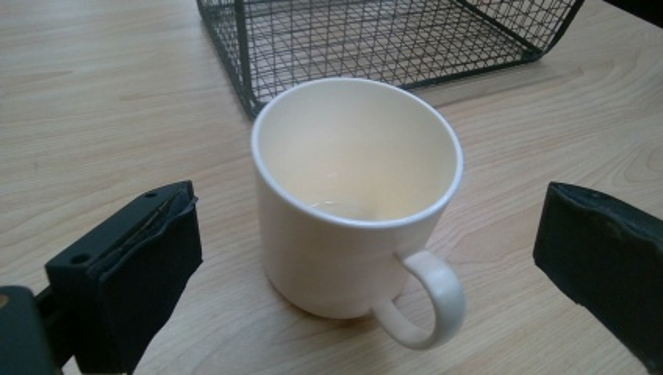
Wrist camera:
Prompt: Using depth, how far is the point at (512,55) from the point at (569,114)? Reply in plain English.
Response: A string stretched from the point at (512,55) to the point at (569,114) would measure 9.9 centimetres.

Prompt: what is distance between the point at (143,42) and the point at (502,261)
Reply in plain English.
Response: The point at (143,42) and the point at (502,261) are 37.2 centimetres apart.

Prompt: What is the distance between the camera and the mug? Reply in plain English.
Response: From the look of it, the mug is 21.1 centimetres from the camera.

